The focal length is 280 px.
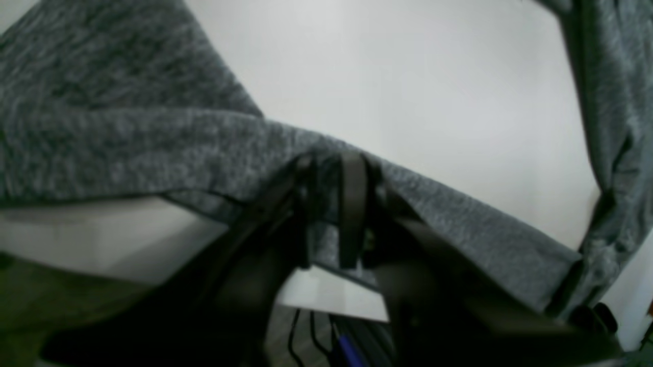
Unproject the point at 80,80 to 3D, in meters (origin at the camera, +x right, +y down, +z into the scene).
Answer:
(-0.073, -0.031, 0.079)

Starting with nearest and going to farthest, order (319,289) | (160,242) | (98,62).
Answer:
(98,62)
(160,242)
(319,289)

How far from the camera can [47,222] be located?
0.087m

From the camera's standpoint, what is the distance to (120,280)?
10.2 cm

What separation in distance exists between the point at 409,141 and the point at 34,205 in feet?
0.457

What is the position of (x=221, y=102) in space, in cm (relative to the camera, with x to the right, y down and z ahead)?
(-3.8, -2.9, 9.4)

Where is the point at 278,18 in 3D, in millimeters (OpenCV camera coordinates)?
(-18, -57, 93)

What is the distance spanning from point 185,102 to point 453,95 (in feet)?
0.376

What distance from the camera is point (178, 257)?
10.7 cm

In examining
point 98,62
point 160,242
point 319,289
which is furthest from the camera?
point 319,289

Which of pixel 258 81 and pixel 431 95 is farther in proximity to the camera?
pixel 431 95

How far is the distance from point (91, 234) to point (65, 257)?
0.012 metres

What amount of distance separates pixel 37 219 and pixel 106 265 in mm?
25

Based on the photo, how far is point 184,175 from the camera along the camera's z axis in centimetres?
9.1

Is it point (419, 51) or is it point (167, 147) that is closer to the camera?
point (167, 147)

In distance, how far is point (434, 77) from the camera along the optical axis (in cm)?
12.4

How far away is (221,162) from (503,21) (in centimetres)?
14.0

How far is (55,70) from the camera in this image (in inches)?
3.01

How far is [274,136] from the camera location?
9.9cm

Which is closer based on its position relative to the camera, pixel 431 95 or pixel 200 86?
pixel 200 86

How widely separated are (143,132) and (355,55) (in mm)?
78

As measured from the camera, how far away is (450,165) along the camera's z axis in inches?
5.78

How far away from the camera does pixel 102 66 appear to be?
0.262ft
